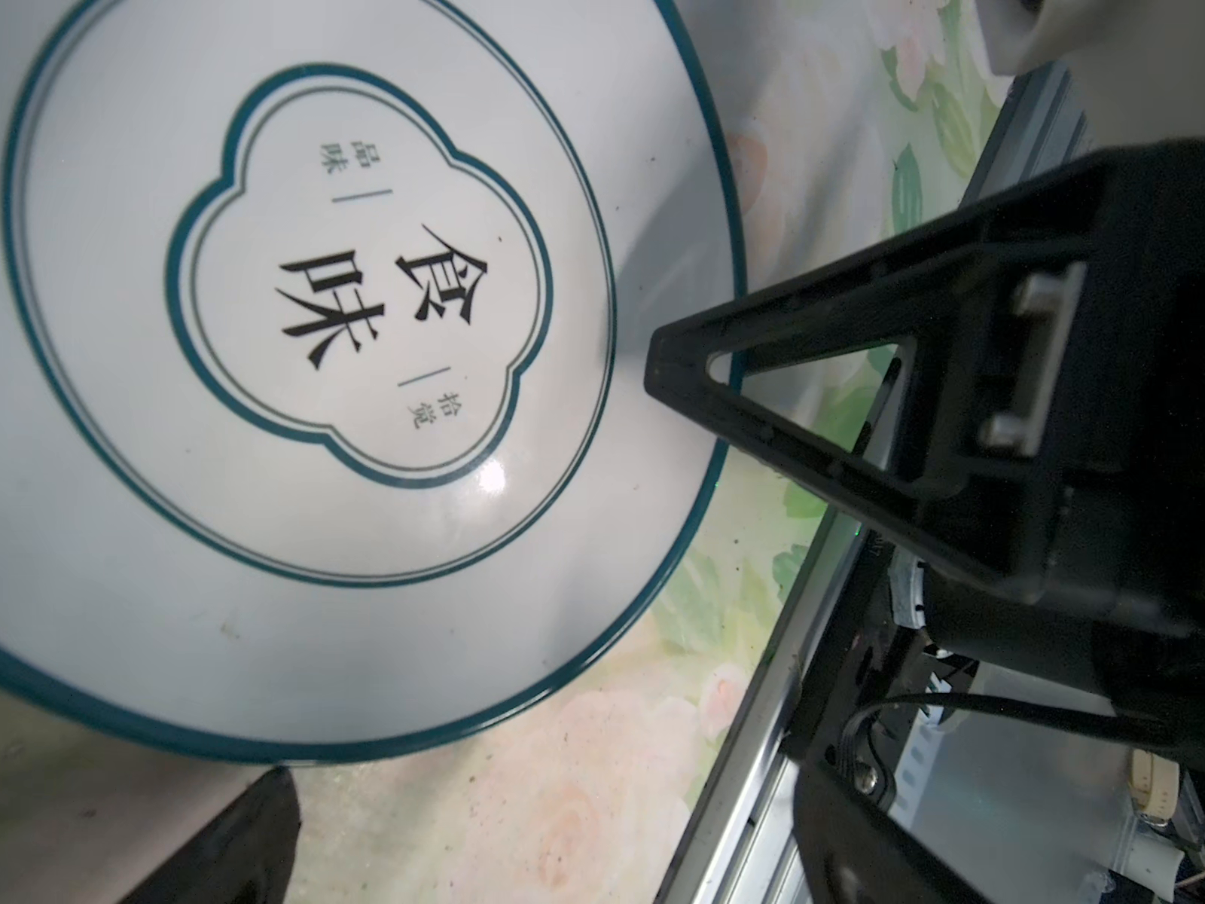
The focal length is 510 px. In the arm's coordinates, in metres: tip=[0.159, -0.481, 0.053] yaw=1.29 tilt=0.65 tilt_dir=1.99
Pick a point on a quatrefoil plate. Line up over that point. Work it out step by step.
Quatrefoil plate: at (309, 313)
Spot straight below the gripper: (465, 708)
Offset right in the picture ≈ -0.033 m
Offset up in the picture ≈ 0.084 m
Picture right, in the arm's axes = (cos(yaw), sin(yaw)) = (cos(1.29), sin(1.29)) = (0.277, 0.961)
Picture up, in the arm's axes = (-sin(yaw), cos(yaw)) = (-0.961, 0.277)
Move = offset right × picture right + offset up × picture up = -0.033 × (0.277, 0.961) + 0.084 × (-0.961, 0.277) = (-0.090, -0.008) m
New position = tip + move = (0.159, -0.481) + (-0.090, -0.008) = (0.069, -0.489) m
Length of the move = √((-0.090)² + (-0.008)²) = 0.090 m
Lined up already (within 0.02 m)? 0.090 ≥ 0.02, so no
